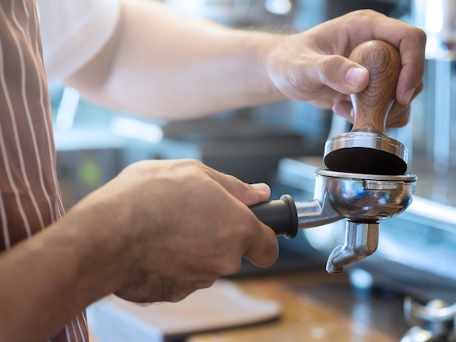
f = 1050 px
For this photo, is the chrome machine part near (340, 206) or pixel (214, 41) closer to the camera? The chrome machine part near (340, 206), it seems.
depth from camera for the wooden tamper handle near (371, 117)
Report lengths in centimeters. Approximately 74.9 centimeters.
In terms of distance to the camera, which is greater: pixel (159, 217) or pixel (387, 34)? Farther: pixel (387, 34)
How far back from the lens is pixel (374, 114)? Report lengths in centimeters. 75.1 centimeters, roughly.
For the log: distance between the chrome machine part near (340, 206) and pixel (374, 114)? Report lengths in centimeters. My estimate is 7.9 centimeters.
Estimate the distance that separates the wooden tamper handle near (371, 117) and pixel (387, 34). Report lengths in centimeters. Just about 7.8 centimeters.
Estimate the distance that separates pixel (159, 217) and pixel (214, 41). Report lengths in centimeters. Somewhere around 38.8 centimeters.
